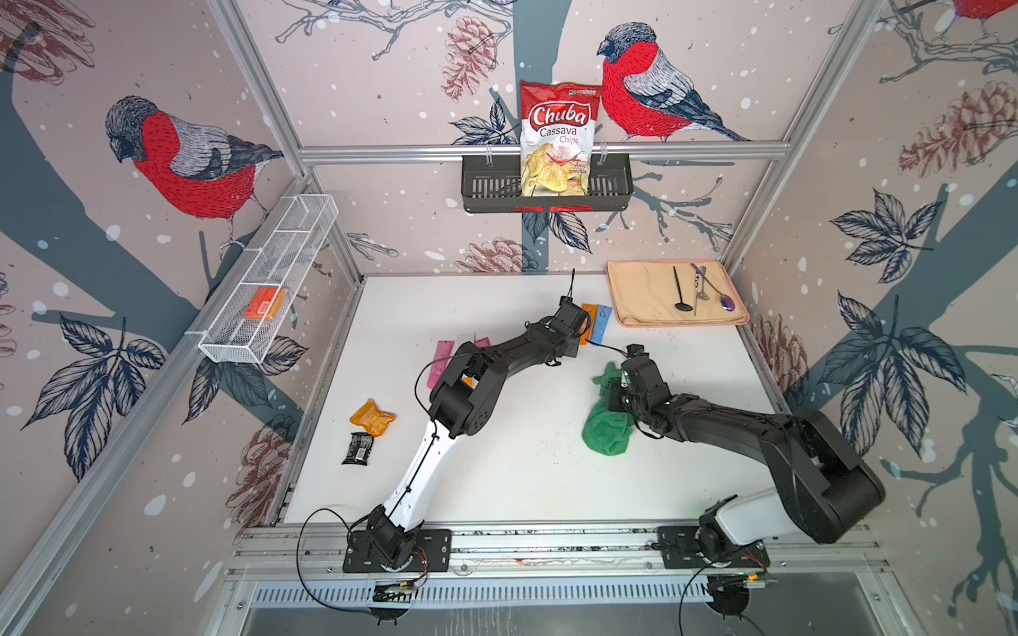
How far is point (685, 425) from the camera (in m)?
0.63
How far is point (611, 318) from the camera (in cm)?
111.8
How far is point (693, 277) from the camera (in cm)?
121.9
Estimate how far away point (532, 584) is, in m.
0.72
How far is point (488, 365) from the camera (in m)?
0.64
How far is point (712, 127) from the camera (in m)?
0.95
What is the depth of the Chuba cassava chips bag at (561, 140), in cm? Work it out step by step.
Opposite edges: (561, 83), (561, 197)
Physical span ≈ 24.9 cm
Span in the image = 197 - 83 = 114 px
Focal length ≈ 390 px
Distance from the camera = focal length · physical span / span in the image = 390 · 24.9 / 114 = 85.2 cm
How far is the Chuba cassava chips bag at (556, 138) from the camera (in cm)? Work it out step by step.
Opposite edges: (519, 138), (594, 138)
Physical span ≈ 16.9 cm
Span in the image = 594 - 519 = 75 px
Distance from the camera = focal length · physical span / span in the image = 390 · 16.9 / 75 = 87.9 cm
